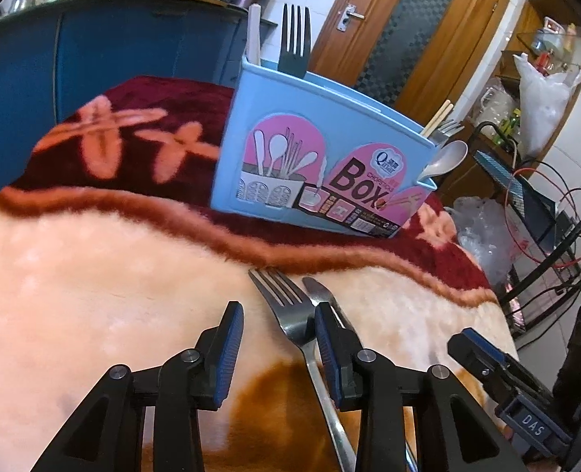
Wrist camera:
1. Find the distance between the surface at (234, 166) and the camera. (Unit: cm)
15.5
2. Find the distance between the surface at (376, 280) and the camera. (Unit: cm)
18.4
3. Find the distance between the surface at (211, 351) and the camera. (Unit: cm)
7.8
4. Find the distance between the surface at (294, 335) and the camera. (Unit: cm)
11.5
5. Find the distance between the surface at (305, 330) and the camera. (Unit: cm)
11.7
